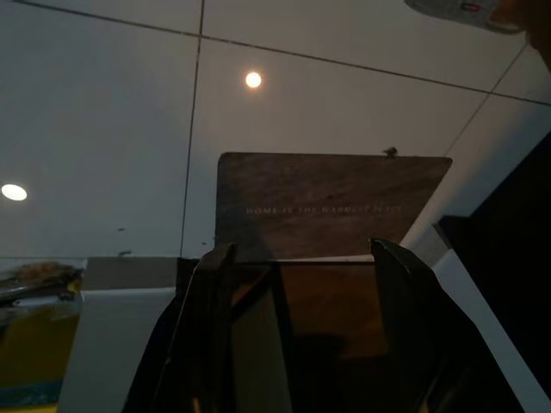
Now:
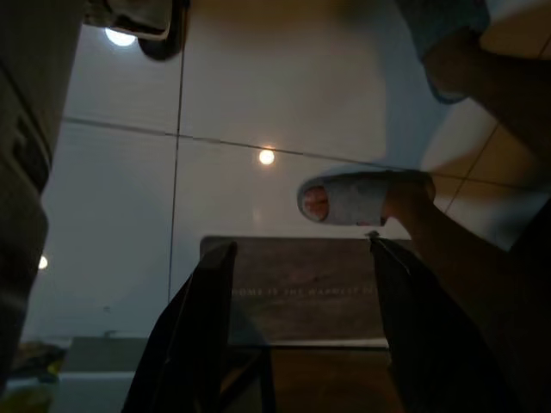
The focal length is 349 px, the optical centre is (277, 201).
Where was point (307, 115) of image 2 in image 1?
[342, 16]
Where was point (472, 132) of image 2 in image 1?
[507, 40]
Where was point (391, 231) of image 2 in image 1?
[409, 148]
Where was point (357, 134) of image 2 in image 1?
[391, 40]
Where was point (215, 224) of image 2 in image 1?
[235, 140]
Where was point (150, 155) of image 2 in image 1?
[169, 61]
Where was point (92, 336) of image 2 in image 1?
[107, 257]
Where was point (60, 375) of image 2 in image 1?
[82, 293]
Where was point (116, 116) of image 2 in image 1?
[132, 12]
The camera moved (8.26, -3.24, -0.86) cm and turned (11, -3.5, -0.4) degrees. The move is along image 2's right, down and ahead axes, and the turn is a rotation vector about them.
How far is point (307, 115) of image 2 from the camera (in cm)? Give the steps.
In image 1: (342, 16)
Lens distortion: small
Without the rotation = (342, 16) rotated by (-11, 3.5, 0.4) degrees = (359, 94)
Parallax in x = 359 - 307 = 52 px
Pixels from centre = 359 - 277 = 82 px
Depth = (focal length · move right - pixels from centre · move ahead) / parallax = (349 · 8.26 - 82 · (-0.86)) / 52 = (2882.74 - (-70.52)) / 52 = 2953.26 / 52 = 56.8 cm
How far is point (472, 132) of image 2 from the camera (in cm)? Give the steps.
In image 1: (507, 40)
Lens distortion: small
Without the rotation = (507, 40) rotated by (-11, 3.5, 0.4) degrees = (523, 112)
Parallax in x = 523 - 472 = 51 px
Pixels from centre = 523 - 277 = 246 px
Depth = (focal length · move right - pixels from centre · move ahead) / parallax = (349 · 8.26 - 246 · (-0.86)) / 51 = (2882.74 - (-211.56)) / 51 = 3094.3 / 51 = 60.7 cm
